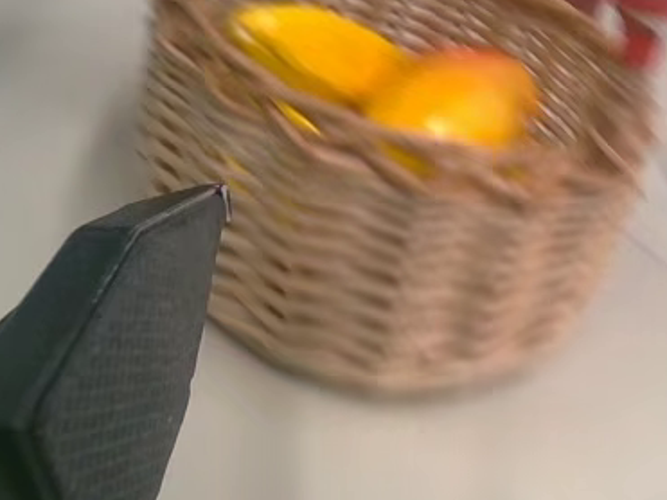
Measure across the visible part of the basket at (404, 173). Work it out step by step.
Actual span ≈ 16.0 cm
Endpoints: (143, 102), (618, 231)
Span in pixels = sqrt((618 - 143)^2 + (231 - 102)^2) = 492 px
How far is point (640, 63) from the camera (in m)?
0.217
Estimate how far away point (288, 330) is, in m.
0.226
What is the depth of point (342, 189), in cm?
19.0
